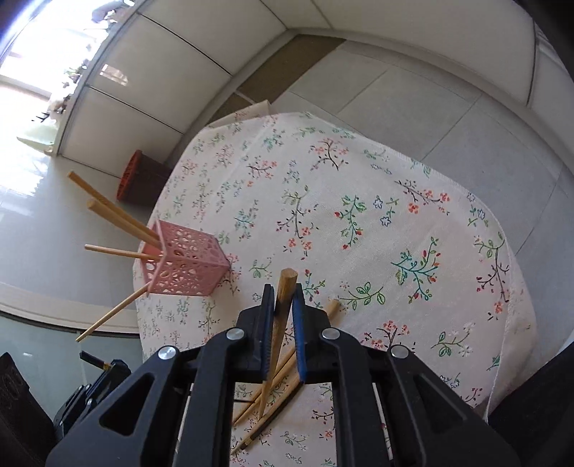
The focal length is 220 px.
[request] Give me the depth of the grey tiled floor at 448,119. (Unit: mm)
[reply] The grey tiled floor at 448,119 sits about 370 mm away.
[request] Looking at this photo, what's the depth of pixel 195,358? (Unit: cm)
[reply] 6.9 cm from the camera.
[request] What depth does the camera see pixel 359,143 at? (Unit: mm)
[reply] 250 mm from the camera.
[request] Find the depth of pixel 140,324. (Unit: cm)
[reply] Pixel 140,324 sits about 46.6 cm away.
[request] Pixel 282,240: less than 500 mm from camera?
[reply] Yes
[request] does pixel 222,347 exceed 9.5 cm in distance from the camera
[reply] No
